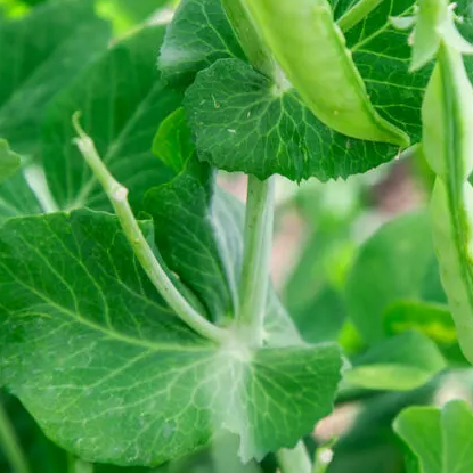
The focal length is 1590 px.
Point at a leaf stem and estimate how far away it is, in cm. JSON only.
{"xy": [141, 243], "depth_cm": 29.4}
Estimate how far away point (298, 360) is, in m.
0.317
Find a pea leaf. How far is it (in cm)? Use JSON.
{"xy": [131, 352], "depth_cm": 31.4}
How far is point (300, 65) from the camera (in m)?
0.269
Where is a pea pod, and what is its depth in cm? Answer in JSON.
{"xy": [465, 225], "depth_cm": 27.5}
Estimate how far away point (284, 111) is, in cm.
29.9
